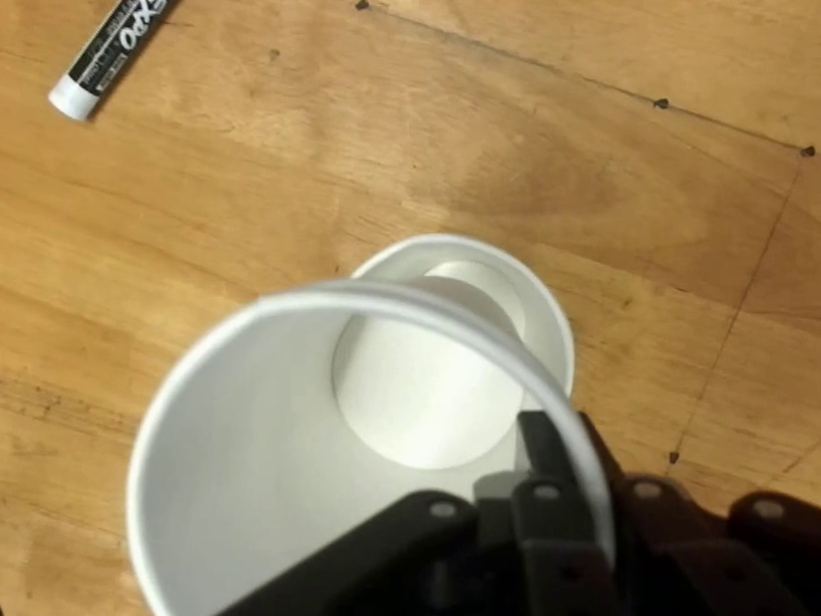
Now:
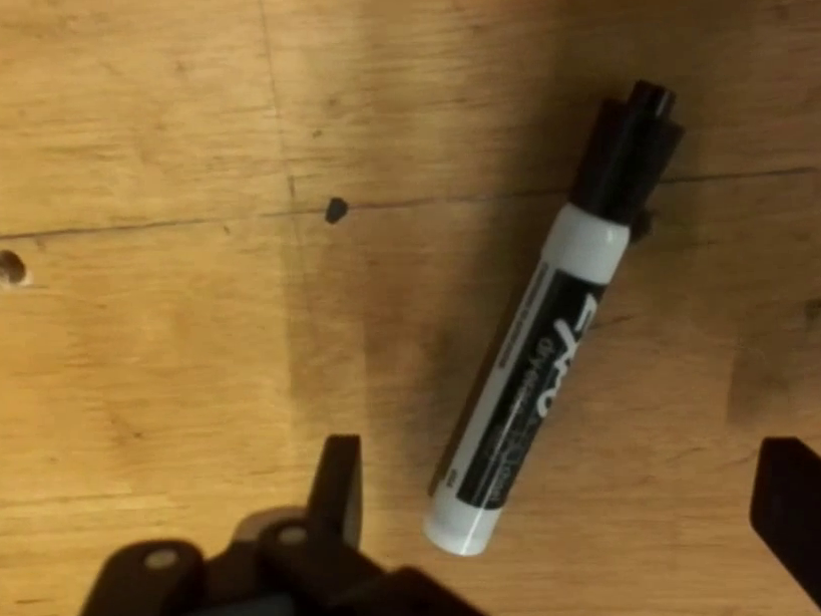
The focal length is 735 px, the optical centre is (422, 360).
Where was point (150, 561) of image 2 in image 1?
on the gripper
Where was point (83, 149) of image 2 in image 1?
out of view
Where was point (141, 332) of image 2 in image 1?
out of view
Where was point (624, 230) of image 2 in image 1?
out of view
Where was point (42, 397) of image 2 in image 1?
out of view
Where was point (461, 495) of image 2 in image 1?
[70, 72]
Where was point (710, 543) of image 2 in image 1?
[200, 175]
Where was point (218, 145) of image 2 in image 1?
out of view
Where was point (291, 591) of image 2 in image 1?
on the gripper
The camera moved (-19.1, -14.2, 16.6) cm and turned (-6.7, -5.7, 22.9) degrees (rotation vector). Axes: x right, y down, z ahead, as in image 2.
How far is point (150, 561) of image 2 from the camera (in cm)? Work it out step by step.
In image 1: it moves with the camera, so can't triangulate
Depth by eye ~ 10.5 cm
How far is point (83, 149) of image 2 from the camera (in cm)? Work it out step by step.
In image 1: out of view, so can't triangulate
Depth by eye ~ 18.0 cm
